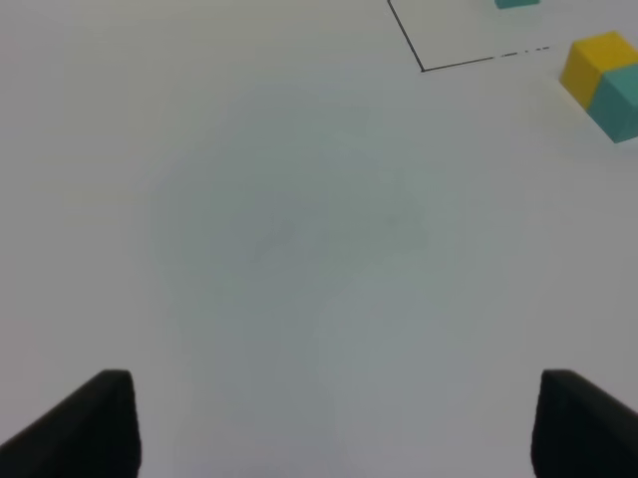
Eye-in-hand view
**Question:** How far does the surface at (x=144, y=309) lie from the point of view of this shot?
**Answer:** Its depth is about 38.8 centimeters.

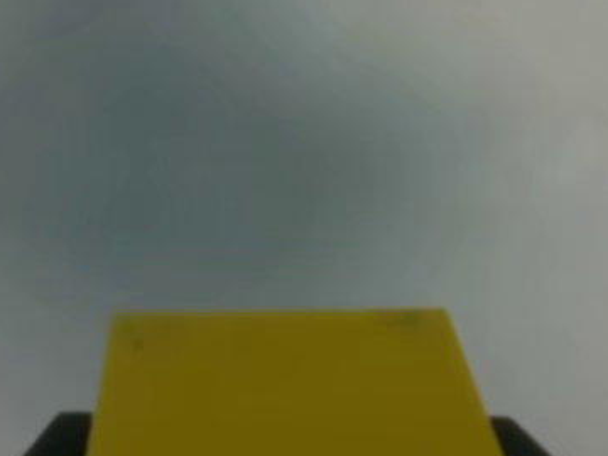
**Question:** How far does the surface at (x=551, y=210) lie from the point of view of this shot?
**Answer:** Its depth is about 18.9 centimeters.

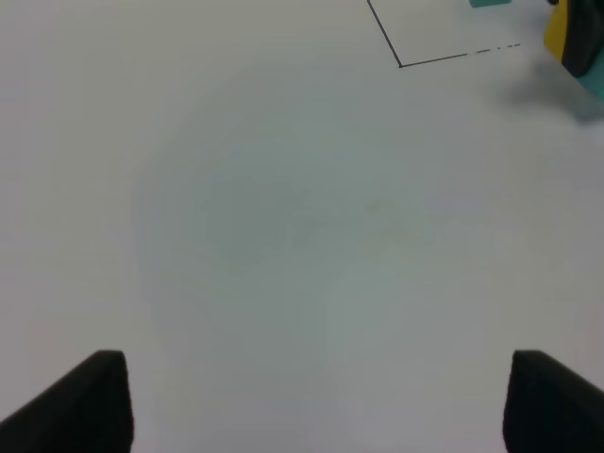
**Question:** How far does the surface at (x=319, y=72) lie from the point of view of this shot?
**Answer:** Its depth is about 54.2 centimeters.

